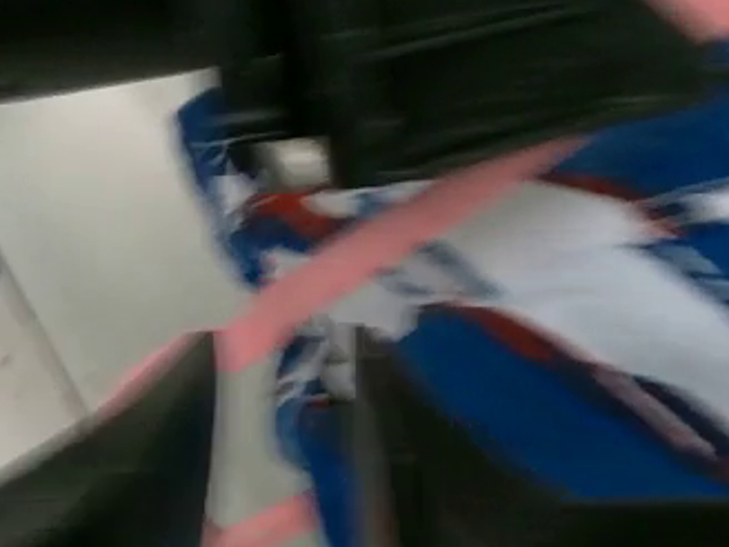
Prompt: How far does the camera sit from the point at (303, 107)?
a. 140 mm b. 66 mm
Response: a

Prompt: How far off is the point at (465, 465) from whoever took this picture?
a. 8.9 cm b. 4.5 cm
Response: a

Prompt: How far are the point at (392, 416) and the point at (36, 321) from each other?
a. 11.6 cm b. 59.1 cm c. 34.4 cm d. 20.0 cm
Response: c

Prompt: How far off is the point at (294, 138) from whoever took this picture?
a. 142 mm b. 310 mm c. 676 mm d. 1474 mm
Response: a

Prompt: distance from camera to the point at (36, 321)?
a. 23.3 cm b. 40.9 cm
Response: b

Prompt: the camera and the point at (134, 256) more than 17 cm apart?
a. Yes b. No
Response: a

